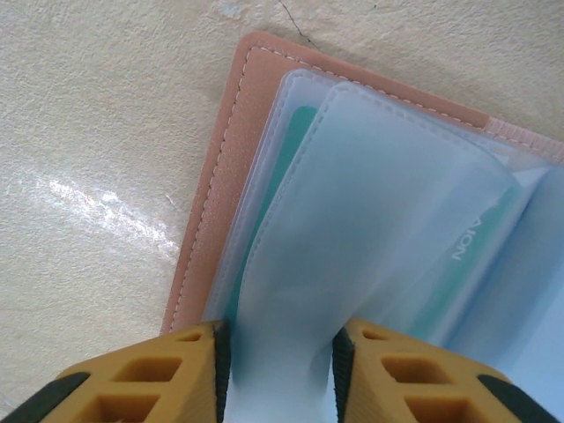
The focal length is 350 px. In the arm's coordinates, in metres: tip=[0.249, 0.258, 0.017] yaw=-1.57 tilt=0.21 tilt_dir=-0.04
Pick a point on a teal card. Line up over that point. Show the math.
Teal card: pixel (295, 141)
Going straight down, the gripper lands at: (282, 334)
Offset right in the picture ≈ 0.004 m
Offset up in the picture ≈ 0.051 m
Picture right, in the arm's axes = (cos(yaw), sin(yaw)) = (cos(-1.57), sin(-1.57)) = (0.001, -1.000)
Picture up, in the arm's axes = (-sin(yaw), cos(yaw)) = (1.000, 0.001)
Move = offset right * picture right + offset up * picture up = 0.004 * (0.001, -1.000) + 0.051 * (1.000, 0.001) = (0.051, -0.004) m
New position = tip + move = (0.249, 0.258) + (0.051, -0.004) = (0.300, 0.254) m
Length of the move = sqrt(0.051^2 + (-0.004)^2) = 0.051 m
Lined up already (within 0.02 m)? 0.051 >= 0.02, so no
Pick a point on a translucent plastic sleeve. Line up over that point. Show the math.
Translucent plastic sleeve: pixel (370, 221)
Going straight down, the gripper lands at: (282, 334)
Offset right in the picture ≈ 0.022 m
Offset up in the picture ≈ 0.032 m
Picture right, in the arm's axes = (cos(yaw), sin(yaw)) = (cos(-1.57), sin(-1.57)) = (0.001, -1.000)
Picture up, in the arm's axes = (-sin(yaw), cos(yaw)) = (1.000, 0.001)
Move = offset right * picture right + offset up * picture up = 0.022 * (0.001, -1.000) + 0.032 * (1.000, 0.001) = (0.032, -0.022) m
New position = tip + move = (0.249, 0.258) + (0.032, -0.022) = (0.281, 0.236) m
Length of the move = sqrt(0.032^2 + (-0.022)^2) = 0.039 m
Lined up already (within 0.02 m)? 0.039 >= 0.02, so no
